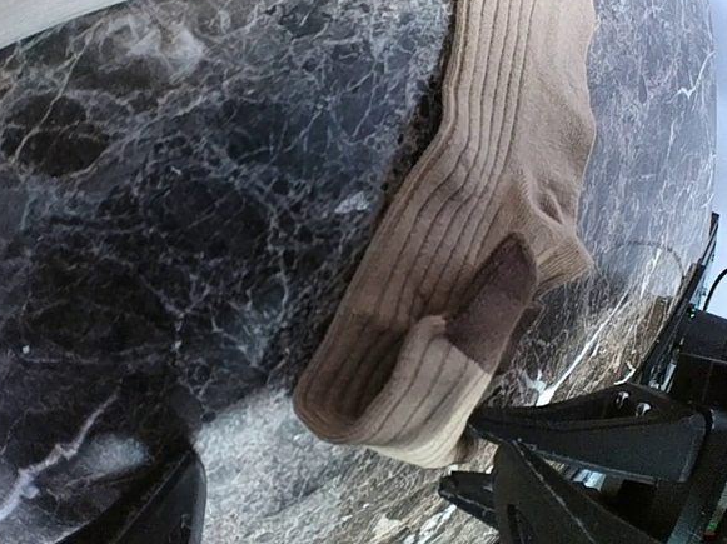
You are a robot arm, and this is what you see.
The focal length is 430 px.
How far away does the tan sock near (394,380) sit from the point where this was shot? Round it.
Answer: 4 inches
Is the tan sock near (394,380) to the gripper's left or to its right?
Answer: right
